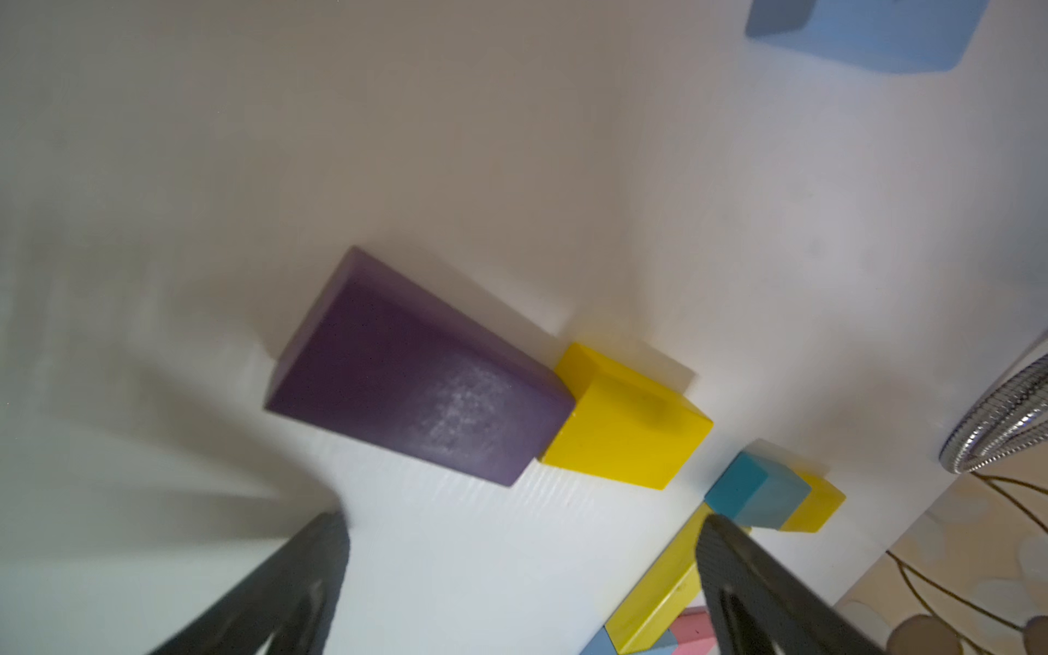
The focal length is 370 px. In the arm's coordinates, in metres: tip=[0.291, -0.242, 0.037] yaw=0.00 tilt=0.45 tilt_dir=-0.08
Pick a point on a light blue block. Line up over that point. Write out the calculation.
Light blue block: at (882, 35)
Spot straight below the gripper: (493, 471)
Error right in the picture ≈ 0.086 m
Error up in the picture ≈ 0.104 m
Picture right, in the arm's axes = (cos(yaw), sin(yaw)) = (cos(0.00), sin(0.00)) = (1.000, 0.000)
Picture up, in the arm's axes = (-sin(yaw), cos(yaw)) = (0.000, 1.000)
Move = error right × picture right + error up × picture up = 0.086 × (1.000, 0.000) + 0.104 × (0.000, 1.000) = (0.086, 0.104) m
New position = tip + move = (0.291, -0.242) + (0.086, 0.104) = (0.377, -0.138) m
Length of the move = √(0.086² + 0.104²) = 0.135 m
Lined up already (within 0.02 m)? 0.135 ≥ 0.02, so no
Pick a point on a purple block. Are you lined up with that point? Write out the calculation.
Purple block: at (394, 371)
Spot straight below the gripper: (493, 471)
Error right in the picture ≈ -0.023 m
Error up in the picture ≈ 0.050 m
Picture right, in the arm's axes = (cos(yaw), sin(yaw)) = (cos(0.00), sin(0.00)) = (1.000, 0.000)
Picture up, in the arm's axes = (-sin(yaw), cos(yaw)) = (0.000, 1.000)
Move = error right × picture right + error up × picture up = -0.023 × (1.000, 0.000) + 0.050 × (0.000, 1.000) = (-0.023, 0.050) m
New position = tip + move = (0.291, -0.242) + (-0.023, 0.050) = (0.268, -0.192) m
Length of the move = √((-0.023)² + 0.050²) = 0.055 m
Lined up (within 0.02 m)? 0.055 ≥ 0.02, so no
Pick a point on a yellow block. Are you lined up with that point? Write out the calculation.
Yellow block: at (635, 428)
Spot straight below the gripper: (493, 471)
Error right in the picture ≈ 0.038 m
Error up in the picture ≈ 0.015 m
Picture right, in the arm's axes = (cos(yaw), sin(yaw)) = (cos(0.00), sin(0.00)) = (1.000, 0.000)
Picture up, in the arm's axes = (-sin(yaw), cos(yaw)) = (0.000, 1.000)
Move = error right × picture right + error up × picture up = 0.038 × (1.000, 0.000) + 0.015 × (0.000, 1.000) = (0.038, 0.015) m
New position = tip + move = (0.291, -0.242) + (0.038, 0.015) = (0.329, -0.227) m
Length of the move = √(0.038² + 0.015²) = 0.041 m
Lined up (within 0.02 m)? 0.041 ≥ 0.02, so no
